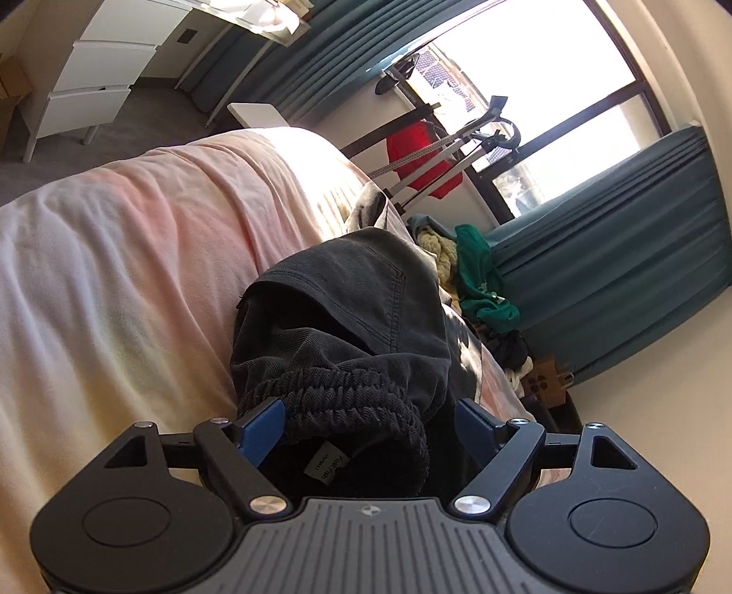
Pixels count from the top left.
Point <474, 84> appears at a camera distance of 5 ft.
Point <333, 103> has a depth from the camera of 5 ft.
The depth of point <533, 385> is 6 ft.
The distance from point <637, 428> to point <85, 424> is 8 ft.
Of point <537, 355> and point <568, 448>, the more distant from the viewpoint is point <537, 355>.
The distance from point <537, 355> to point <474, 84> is 6 ft.
